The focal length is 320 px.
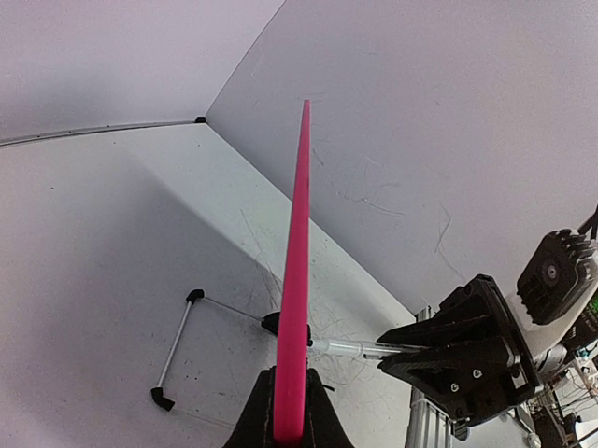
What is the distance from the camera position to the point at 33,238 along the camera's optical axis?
27.1 centimetres

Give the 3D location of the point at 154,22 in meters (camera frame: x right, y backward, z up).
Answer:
(-0.228, -0.429, 0.326)

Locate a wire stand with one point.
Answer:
(175, 348)

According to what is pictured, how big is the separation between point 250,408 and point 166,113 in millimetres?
700

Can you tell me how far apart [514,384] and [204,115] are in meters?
0.822

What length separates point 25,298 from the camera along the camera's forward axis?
22.5cm

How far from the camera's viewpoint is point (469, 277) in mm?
652

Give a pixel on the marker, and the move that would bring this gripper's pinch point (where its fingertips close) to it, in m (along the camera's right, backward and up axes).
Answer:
[374, 349], offset (0.045, -0.067, -0.021)

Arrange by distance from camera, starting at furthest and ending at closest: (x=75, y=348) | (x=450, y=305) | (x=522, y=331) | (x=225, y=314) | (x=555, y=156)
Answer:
1. (x=555, y=156)
2. (x=225, y=314)
3. (x=75, y=348)
4. (x=450, y=305)
5. (x=522, y=331)

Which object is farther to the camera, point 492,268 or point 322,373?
point 492,268

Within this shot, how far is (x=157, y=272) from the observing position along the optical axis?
1.190ft

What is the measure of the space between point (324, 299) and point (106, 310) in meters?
0.360

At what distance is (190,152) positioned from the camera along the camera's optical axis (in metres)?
0.611

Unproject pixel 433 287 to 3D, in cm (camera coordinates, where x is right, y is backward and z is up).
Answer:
(33.5, -68.9, -16.3)

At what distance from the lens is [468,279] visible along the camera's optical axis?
0.655 metres

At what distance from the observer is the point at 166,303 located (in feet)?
1.109

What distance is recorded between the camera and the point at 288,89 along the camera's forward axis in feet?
2.289

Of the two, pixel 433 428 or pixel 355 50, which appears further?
pixel 355 50

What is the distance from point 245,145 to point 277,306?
451 millimetres
